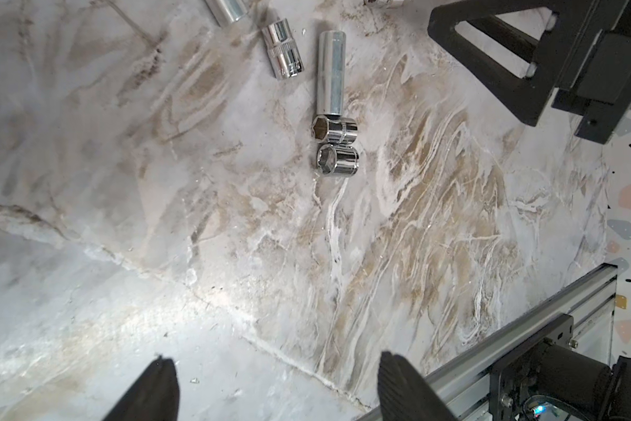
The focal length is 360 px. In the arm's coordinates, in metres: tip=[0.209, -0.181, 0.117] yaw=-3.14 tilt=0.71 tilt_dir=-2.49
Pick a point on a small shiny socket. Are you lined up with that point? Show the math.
Small shiny socket: at (336, 157)
Spot straight below the gripper: (163, 269)
Error right in the image ≈ 0.100 m
Error up in the image ≈ 0.053 m
Image right, in the arm's axes = (cos(yaw), sin(yaw)) = (cos(-3.14), sin(-3.14)) = (-1.000, -0.002)
Image up, in the arm's axes = (-sin(yaw), cos(yaw)) = (0.002, -1.000)
Move = error right · image right + error up · image up = 0.100 · (-1.000, -0.002) + 0.053 · (0.002, -1.000) = (-0.100, -0.053) m
New position = tip + move = (0.209, -0.181) + (-0.100, -0.053) = (0.109, -0.234) m
Distance to move = √((-0.100)² + (-0.053)²) = 0.113 m
Lined up (within 0.02 m)? 0.113 ≥ 0.02, so no
